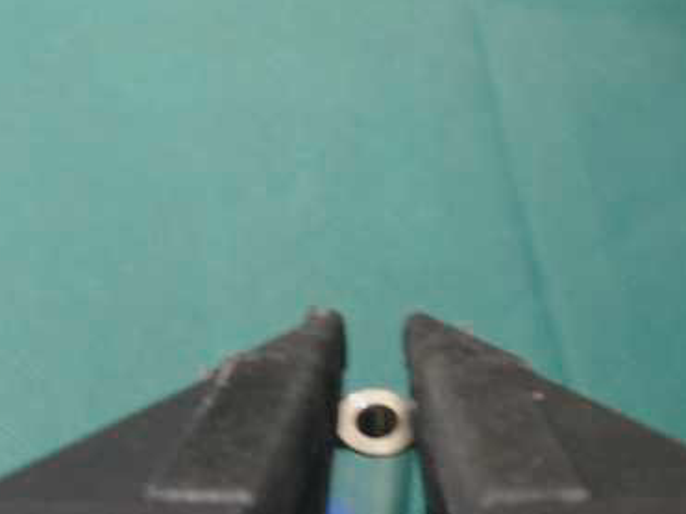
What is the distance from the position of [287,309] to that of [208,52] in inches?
3.06

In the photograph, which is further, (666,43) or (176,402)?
(666,43)

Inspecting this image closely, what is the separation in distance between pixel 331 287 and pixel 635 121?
0.09 m

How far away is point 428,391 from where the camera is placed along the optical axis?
127 millimetres

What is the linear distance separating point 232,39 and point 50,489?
22.5cm

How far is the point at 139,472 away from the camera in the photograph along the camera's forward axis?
0.10m

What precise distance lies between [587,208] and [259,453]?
194 millimetres

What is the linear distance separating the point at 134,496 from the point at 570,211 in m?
0.21

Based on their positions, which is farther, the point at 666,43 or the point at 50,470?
the point at 666,43

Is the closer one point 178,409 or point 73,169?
point 178,409

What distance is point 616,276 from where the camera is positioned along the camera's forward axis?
11.02 inches

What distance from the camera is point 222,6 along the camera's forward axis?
31.6 cm

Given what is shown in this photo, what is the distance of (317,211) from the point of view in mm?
283

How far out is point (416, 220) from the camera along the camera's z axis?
284 millimetres

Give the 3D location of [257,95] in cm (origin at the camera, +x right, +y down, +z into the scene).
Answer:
(-2.1, -4.0, 30.1)

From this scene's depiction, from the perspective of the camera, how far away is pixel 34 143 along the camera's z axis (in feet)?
0.94

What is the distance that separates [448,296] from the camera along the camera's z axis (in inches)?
10.76

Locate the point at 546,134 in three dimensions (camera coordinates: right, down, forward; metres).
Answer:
(0.051, -0.031, 0.302)

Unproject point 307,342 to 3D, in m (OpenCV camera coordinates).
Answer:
(-0.004, 0.010, 0.140)

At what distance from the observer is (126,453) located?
0.352 ft
